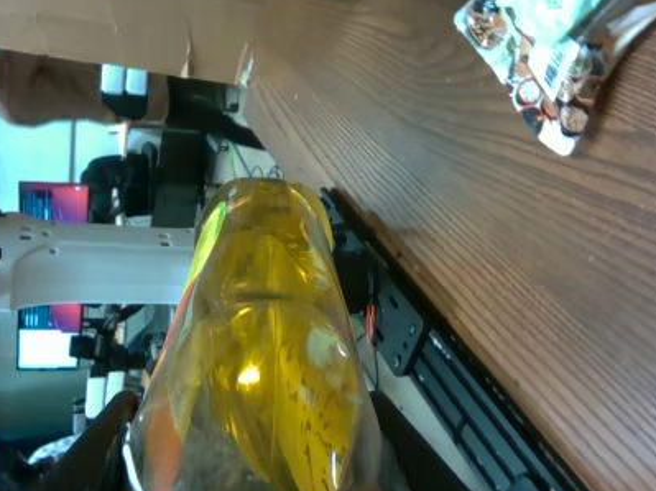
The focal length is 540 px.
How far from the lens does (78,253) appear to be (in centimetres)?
39.0

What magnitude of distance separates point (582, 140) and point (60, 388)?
4650mm

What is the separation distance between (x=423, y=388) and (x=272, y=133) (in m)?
0.52

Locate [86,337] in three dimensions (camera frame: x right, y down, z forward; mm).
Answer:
(-1113, 425, 2359)

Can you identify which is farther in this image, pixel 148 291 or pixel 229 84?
pixel 229 84

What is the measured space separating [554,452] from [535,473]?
0.02 metres

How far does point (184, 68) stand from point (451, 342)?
0.77 metres

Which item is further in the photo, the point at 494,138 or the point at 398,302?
the point at 398,302

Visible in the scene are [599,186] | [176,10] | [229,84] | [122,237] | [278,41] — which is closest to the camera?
[599,186]

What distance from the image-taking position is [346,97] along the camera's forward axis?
0.65 m

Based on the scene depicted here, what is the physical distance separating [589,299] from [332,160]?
0.38 m

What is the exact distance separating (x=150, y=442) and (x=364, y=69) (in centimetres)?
58.7

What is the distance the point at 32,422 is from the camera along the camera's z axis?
4210 mm

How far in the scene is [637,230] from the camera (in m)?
0.33

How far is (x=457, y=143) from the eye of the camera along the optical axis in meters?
0.47

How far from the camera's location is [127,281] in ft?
1.38

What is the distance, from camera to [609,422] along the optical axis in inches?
13.60

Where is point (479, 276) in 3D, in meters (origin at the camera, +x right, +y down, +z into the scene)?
(0.120, 0.025, 0.446)

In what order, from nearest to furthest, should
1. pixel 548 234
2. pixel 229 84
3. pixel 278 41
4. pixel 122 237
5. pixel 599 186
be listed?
pixel 599 186 → pixel 548 234 → pixel 122 237 → pixel 278 41 → pixel 229 84

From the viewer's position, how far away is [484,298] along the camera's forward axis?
1.444 ft

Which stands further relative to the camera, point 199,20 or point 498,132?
point 199,20

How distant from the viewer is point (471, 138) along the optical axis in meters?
0.46

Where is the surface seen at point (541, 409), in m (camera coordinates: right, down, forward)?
(0.146, 0.113, 0.389)
